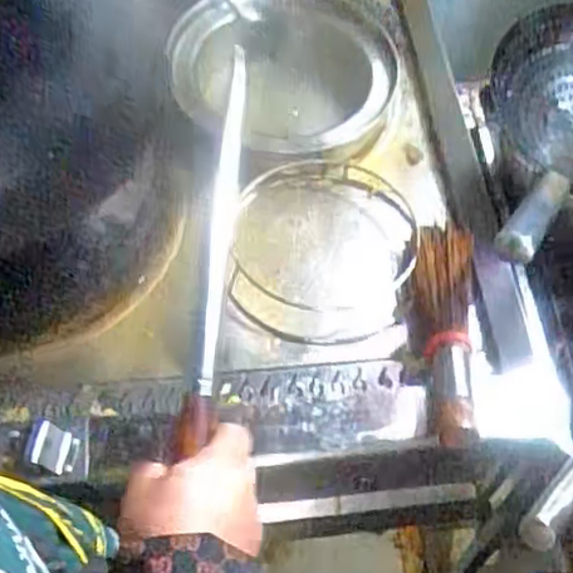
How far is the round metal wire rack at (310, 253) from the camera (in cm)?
96.2
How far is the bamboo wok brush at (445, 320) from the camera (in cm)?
89.2
